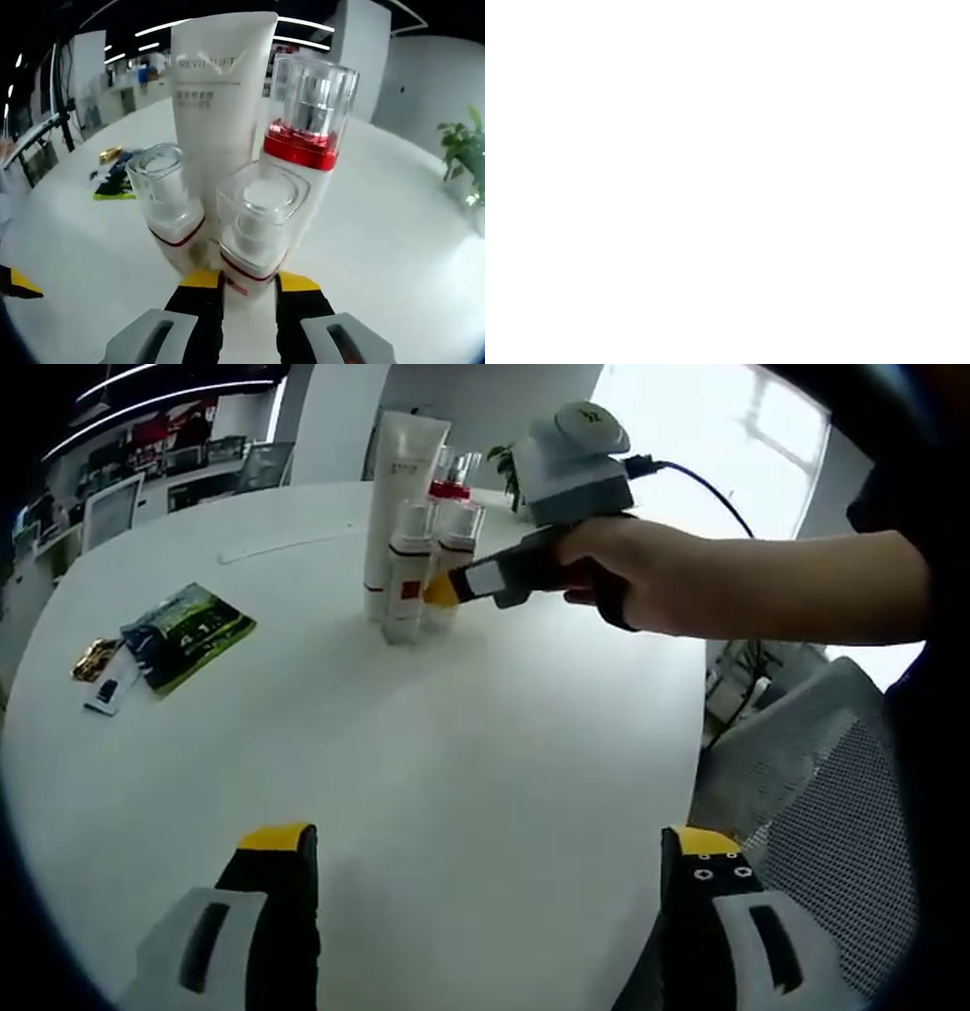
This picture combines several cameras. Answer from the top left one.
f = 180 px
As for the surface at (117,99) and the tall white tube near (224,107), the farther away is the surface at (117,99).
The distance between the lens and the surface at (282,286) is 7.9 centimeters.
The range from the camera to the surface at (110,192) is 22.2 centimeters.
